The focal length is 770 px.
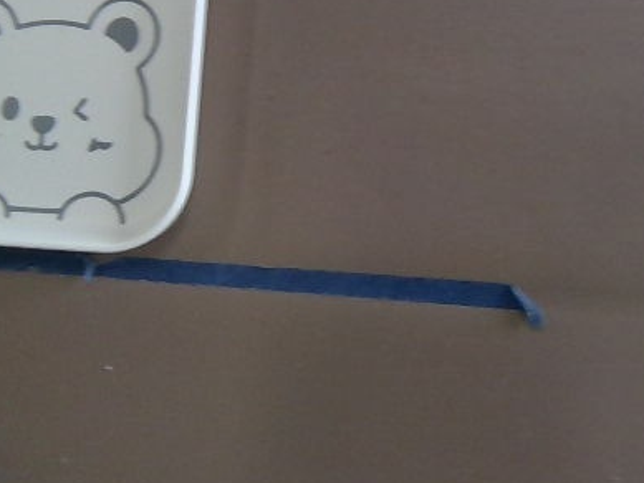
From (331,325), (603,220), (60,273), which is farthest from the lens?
(60,273)

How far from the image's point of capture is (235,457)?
323 millimetres

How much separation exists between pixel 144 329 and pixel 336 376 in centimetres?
8.5

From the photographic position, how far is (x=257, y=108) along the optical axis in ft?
1.058

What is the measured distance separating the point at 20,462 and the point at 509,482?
0.679 ft

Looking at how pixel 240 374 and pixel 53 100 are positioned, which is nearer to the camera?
pixel 240 374

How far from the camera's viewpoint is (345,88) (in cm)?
31.4

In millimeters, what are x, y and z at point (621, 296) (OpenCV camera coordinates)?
(114, 21, 285)

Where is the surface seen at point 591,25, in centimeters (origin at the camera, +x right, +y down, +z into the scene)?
(10.6, -8.5, 28.9)

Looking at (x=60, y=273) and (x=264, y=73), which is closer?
(x=264, y=73)

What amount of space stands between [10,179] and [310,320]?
149 millimetres

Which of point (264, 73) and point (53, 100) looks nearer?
point (264, 73)

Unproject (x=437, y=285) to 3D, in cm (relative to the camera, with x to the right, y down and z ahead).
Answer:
(4.6, 1.7, 30.3)

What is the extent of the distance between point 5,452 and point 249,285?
0.131 meters

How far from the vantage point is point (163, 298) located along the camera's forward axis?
0.332 metres

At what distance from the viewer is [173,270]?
0.331 metres

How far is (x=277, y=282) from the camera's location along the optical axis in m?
0.320

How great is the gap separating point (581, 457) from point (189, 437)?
6.19 inches

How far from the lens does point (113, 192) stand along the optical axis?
13.21 inches

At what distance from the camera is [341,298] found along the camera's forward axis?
31.3 centimetres

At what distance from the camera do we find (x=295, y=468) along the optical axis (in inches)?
12.48

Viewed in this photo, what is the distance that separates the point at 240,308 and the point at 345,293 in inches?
1.76

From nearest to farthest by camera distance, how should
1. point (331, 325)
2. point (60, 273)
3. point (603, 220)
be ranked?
point (603, 220)
point (331, 325)
point (60, 273)
